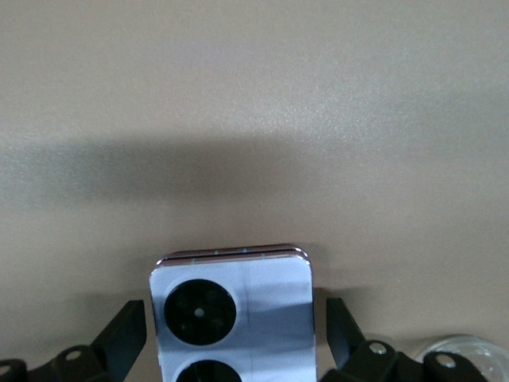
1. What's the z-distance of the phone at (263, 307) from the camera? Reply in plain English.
The scene depth at the phone at (263, 307) is 14.1 cm.
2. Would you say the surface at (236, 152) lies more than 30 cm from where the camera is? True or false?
false
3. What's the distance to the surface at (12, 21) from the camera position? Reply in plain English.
The surface at (12, 21) is at a depth of 13.3 cm.
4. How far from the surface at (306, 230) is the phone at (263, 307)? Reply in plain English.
Going straight from the phone at (263, 307) to the surface at (306, 230) covers 4.1 cm.
